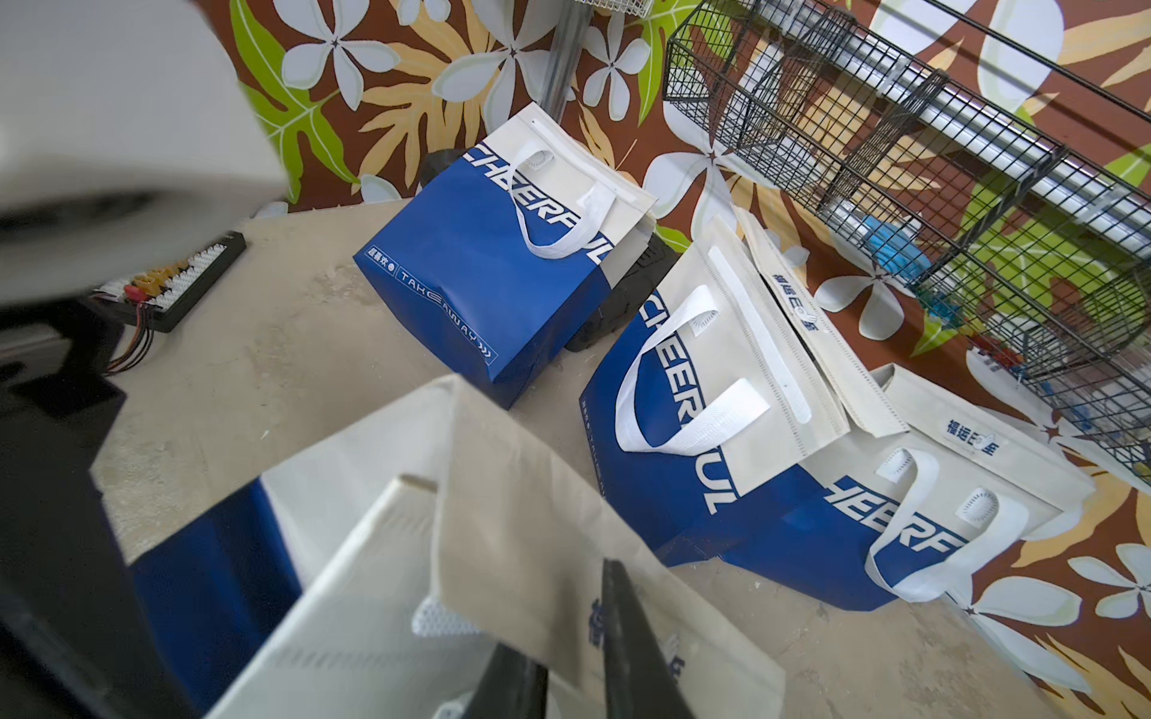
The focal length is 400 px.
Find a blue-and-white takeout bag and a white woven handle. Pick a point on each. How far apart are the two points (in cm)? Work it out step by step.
Blue-and-white takeout bag: pixel (509, 248), depth ≈ 40.4 cm
White woven handle: pixel (737, 405), depth ≈ 27.1 cm
Difference across the image ≈ 21.8 cm
Depth difference = 40.4 − 27.1 = 13.3 cm
Distance = √(difference across the image² + depth difference²) = √(21.8² + 13.3²) = 25.5 cm
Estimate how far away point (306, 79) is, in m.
0.492
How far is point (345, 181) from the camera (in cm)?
61.2
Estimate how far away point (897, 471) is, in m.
0.324
